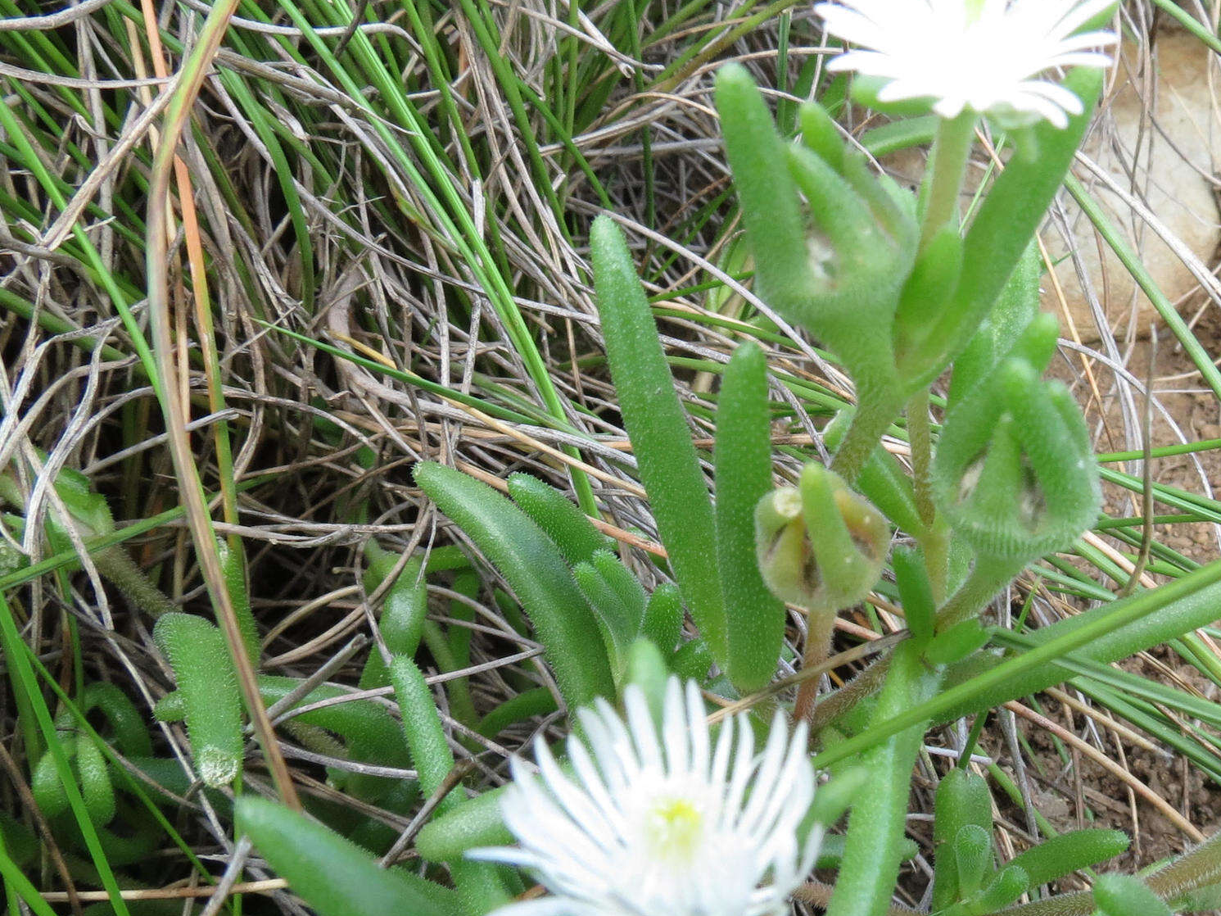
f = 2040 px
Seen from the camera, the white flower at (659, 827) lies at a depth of 139 mm.
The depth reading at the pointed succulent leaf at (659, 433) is 184 mm.
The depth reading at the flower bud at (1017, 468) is 166 mm.
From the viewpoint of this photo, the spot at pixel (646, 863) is 137 mm away.
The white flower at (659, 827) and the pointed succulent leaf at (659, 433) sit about 54 mm from each other.
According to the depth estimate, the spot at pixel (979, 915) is 196 mm from the camera.
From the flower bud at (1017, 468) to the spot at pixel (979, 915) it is 51 mm.
